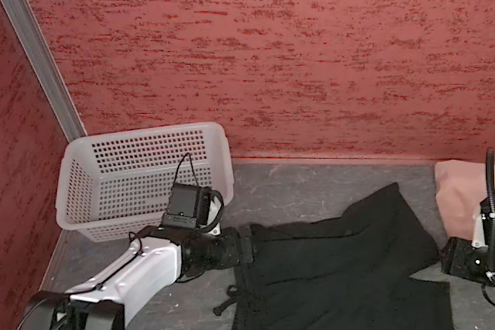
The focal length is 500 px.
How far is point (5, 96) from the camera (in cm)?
93.8
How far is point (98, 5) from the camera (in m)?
0.959
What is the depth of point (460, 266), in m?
0.856
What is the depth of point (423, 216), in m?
1.130
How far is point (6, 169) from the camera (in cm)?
94.3
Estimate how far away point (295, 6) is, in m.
0.948
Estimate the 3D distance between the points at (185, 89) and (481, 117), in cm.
67.6
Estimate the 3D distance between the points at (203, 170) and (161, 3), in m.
0.395
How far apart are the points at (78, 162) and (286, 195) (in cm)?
47.2
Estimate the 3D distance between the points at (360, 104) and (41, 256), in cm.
76.5
